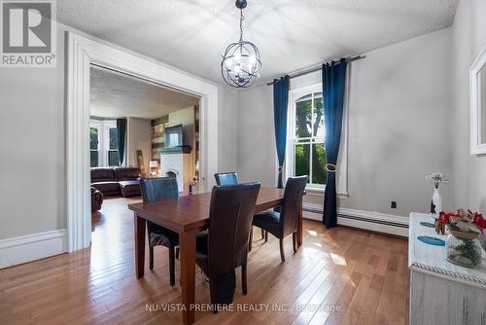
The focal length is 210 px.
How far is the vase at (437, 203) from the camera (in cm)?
188.8
